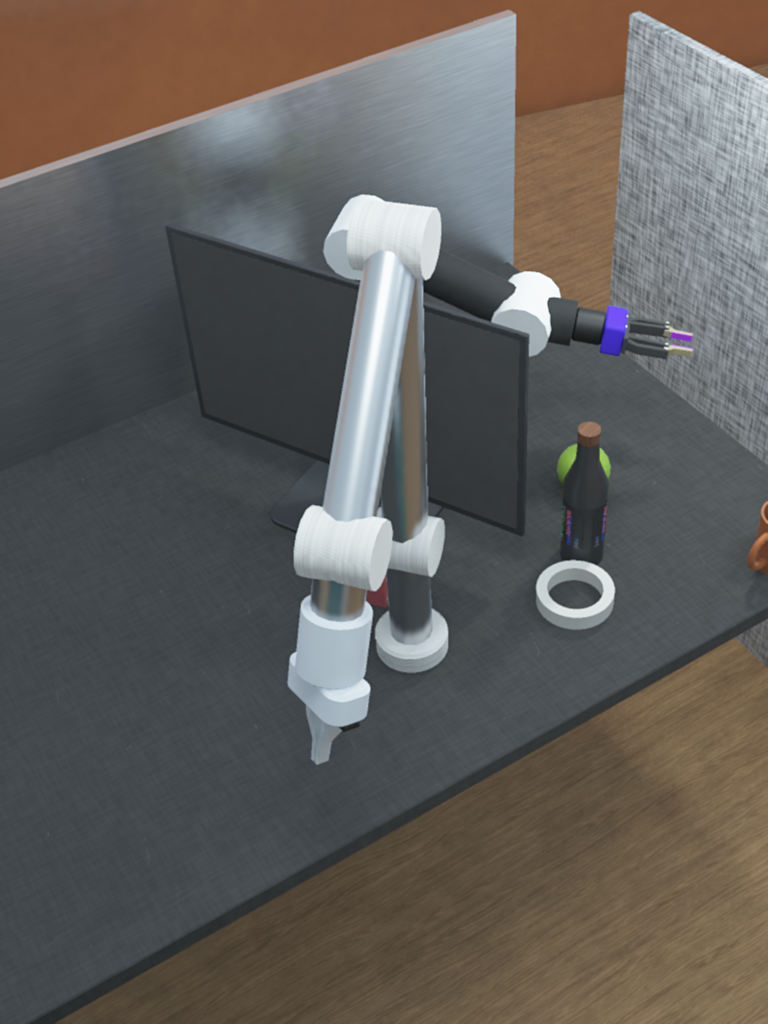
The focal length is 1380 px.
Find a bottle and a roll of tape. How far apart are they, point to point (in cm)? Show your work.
Bottle: pixel (585, 500), depth ≈ 182.2 cm
Roll of tape: pixel (575, 615), depth ≈ 182.2 cm
Difference across the image ≈ 15.3 cm
Depth difference = 182.2 - 182.2 = 0.0 cm
Straight-line distance = √(difference across the image² + depth difference²) = √(15.3² + 0.0²) = 15.3 cm
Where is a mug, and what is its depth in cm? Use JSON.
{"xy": [761, 545], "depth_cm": 183.0}
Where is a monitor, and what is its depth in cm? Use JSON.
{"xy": [296, 368], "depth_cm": 188.8}
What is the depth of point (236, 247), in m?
1.799
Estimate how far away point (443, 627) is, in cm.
180.5
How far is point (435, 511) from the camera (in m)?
1.999
